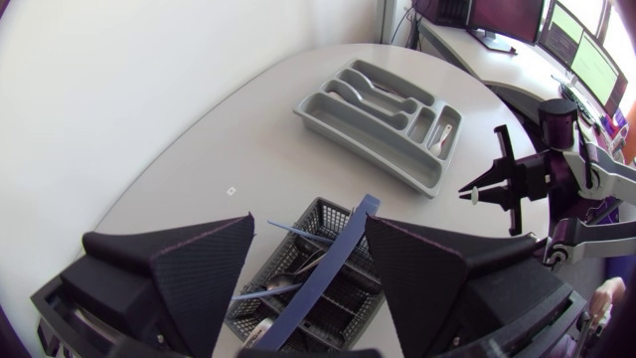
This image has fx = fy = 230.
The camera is 403 mm above the table.
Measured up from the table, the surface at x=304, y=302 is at 216 mm.
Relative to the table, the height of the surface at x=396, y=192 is 0 mm.
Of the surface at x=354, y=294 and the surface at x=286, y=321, the surface at x=354, y=294 is lower.
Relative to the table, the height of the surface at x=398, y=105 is 16 mm.
